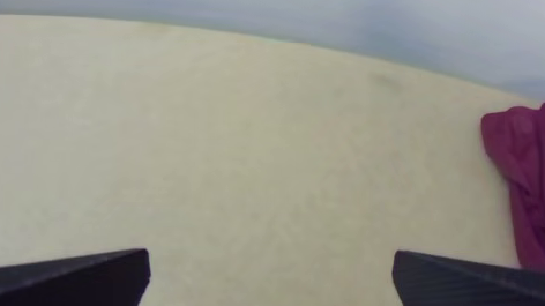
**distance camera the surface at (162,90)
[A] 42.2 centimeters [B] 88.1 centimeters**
[A] 42.2 centimeters

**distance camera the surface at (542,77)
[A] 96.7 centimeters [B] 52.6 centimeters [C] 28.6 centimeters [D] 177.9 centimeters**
[B] 52.6 centimeters

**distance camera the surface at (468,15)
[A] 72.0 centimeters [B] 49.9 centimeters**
[B] 49.9 centimeters

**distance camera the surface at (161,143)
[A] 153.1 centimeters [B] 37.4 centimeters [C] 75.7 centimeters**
[B] 37.4 centimeters

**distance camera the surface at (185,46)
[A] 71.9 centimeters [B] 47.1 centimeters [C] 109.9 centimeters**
[B] 47.1 centimeters

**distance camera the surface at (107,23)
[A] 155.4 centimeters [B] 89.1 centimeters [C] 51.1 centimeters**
[C] 51.1 centimeters

